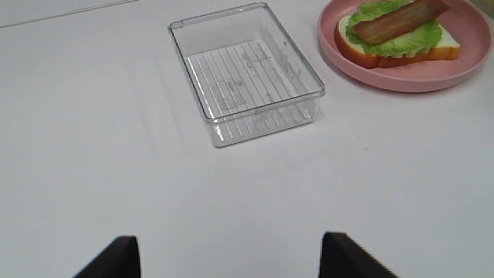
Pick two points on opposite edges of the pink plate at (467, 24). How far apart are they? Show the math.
True span ≈ 20.6 cm
Opposite edges: (318, 37), (492, 37)
Span in pixels = 492 − 318 = 174 px
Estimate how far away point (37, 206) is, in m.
0.437
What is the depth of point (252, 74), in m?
0.556
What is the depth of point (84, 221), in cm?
42.2
